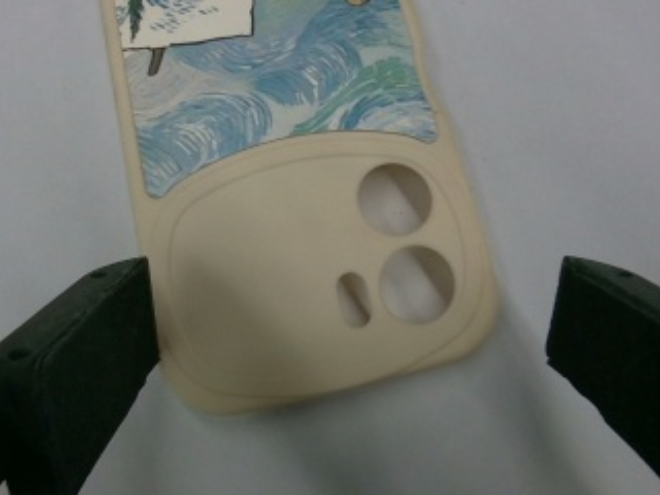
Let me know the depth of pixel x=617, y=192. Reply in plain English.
Approximately 5.1 inches.

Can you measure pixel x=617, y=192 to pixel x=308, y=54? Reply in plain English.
3.7 inches or so.

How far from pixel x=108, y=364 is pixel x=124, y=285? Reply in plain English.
It's about 0.5 inches.

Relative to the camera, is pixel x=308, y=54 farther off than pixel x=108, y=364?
yes

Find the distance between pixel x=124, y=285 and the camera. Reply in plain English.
Close to 3.0 inches.

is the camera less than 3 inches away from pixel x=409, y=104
no

